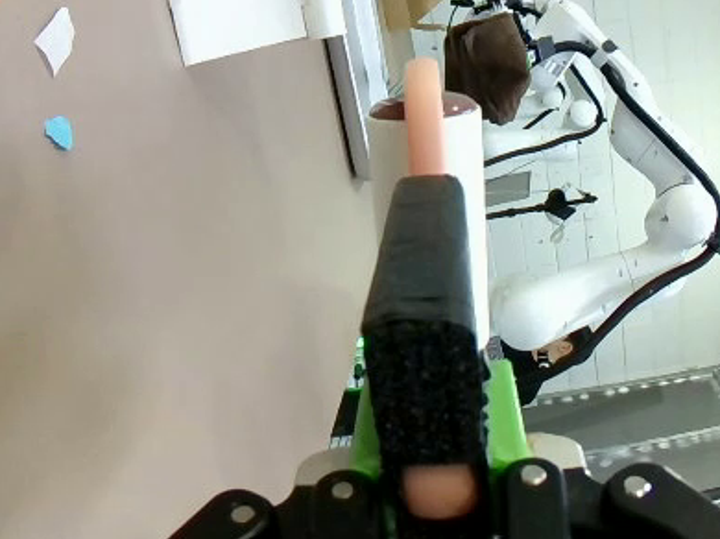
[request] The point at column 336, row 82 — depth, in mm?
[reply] Around 820 mm.
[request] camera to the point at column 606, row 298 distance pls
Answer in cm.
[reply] Looks like 107.1 cm.
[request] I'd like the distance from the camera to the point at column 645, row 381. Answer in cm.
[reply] I'd say 429.7 cm.
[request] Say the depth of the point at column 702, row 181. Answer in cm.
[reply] Around 103.8 cm.
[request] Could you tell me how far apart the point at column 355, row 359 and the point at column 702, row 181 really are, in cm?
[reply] Best guess: 70.8 cm.
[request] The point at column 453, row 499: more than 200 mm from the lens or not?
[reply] no
